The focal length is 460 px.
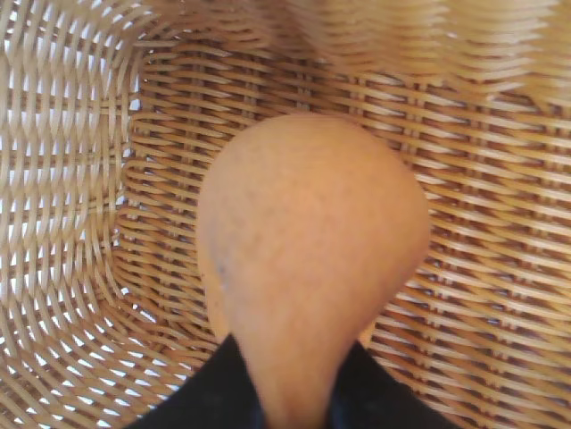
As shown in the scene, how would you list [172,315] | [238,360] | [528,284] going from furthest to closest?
[172,315] → [528,284] → [238,360]

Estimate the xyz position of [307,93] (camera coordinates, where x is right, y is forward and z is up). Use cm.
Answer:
(0.7, 17.0, 4.3)

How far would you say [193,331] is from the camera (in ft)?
0.648

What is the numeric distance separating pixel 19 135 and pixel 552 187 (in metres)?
0.185

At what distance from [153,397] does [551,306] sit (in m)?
0.131

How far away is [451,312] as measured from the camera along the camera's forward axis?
0.517ft

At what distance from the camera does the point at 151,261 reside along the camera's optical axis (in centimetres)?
20.2

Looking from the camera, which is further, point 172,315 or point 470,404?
point 172,315

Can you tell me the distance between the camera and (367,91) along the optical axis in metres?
0.162

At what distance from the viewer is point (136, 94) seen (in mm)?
196

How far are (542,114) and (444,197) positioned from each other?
0.039m

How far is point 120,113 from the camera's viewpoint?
0.647 ft

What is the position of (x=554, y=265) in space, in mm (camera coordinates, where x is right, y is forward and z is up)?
(84, 145, -18)

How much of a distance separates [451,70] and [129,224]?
145mm

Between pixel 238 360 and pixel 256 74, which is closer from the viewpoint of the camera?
pixel 238 360

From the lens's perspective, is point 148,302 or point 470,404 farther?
point 148,302

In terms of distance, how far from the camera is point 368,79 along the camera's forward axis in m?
0.162

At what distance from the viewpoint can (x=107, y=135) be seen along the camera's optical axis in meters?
0.195

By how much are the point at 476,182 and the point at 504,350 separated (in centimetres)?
5.6

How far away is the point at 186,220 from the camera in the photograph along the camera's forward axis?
19.4 cm

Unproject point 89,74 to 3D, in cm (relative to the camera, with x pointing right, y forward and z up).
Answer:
(-8.0, 18.5, 5.3)

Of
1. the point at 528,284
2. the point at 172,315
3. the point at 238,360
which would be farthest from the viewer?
the point at 172,315

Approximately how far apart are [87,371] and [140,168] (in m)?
0.085
